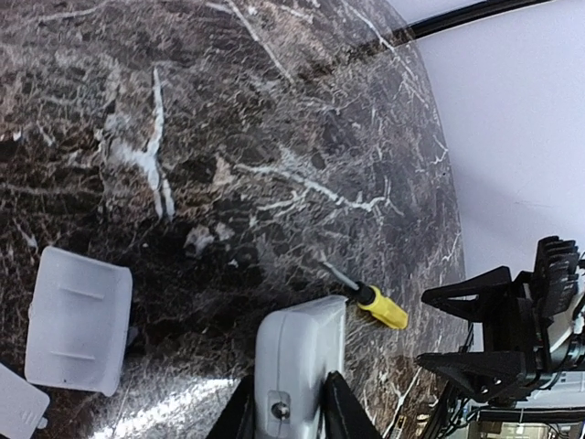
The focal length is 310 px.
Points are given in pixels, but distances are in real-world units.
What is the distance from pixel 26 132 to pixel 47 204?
2.8cm

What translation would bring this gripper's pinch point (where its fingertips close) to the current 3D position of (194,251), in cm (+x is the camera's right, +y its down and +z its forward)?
(-4.3, -4.0, 4.3)

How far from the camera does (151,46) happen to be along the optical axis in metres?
0.126

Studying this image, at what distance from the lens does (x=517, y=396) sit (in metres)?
0.174

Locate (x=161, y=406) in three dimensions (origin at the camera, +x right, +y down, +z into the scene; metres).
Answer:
(-0.052, 0.079, 0.110)

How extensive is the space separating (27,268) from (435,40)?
2.793 ft

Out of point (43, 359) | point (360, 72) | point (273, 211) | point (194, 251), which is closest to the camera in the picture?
point (43, 359)

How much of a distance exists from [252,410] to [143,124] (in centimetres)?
11.7

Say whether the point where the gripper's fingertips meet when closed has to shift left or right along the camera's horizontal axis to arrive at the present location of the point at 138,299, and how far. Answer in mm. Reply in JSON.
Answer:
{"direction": "left", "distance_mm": 60}

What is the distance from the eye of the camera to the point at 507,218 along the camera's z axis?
57.7 cm

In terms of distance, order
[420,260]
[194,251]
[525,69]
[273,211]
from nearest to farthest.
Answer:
[194,251] < [273,211] < [420,260] < [525,69]

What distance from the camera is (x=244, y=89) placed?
170 millimetres

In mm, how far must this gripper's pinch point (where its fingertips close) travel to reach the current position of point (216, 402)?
61

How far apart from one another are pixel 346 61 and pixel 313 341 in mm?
277

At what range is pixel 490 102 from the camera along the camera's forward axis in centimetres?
57.2

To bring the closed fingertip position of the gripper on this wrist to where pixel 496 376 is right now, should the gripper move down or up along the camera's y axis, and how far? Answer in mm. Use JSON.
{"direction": "down", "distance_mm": 54}

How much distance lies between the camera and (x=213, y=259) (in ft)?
0.467

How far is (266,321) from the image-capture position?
8.6 centimetres

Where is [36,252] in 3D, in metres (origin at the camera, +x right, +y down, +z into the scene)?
(-0.086, 0.011, 0.085)

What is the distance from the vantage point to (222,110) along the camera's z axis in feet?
0.512

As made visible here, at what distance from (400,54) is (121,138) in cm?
48.4

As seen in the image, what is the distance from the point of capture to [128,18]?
0.116 m

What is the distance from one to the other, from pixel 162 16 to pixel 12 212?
119 mm

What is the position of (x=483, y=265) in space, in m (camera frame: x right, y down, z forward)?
(0.460, 0.104, 0.623)

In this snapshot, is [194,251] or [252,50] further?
[252,50]

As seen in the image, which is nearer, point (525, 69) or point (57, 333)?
point (57, 333)
